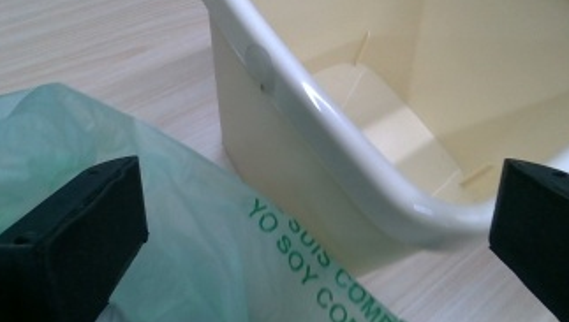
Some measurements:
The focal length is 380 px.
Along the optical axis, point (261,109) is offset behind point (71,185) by 10 cm.
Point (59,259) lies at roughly 6 cm from the camera.
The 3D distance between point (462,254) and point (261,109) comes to 18 cm.
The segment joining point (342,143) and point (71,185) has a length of 7 cm.
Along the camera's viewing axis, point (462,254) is 26 cm out.
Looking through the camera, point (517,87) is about 22 cm away.
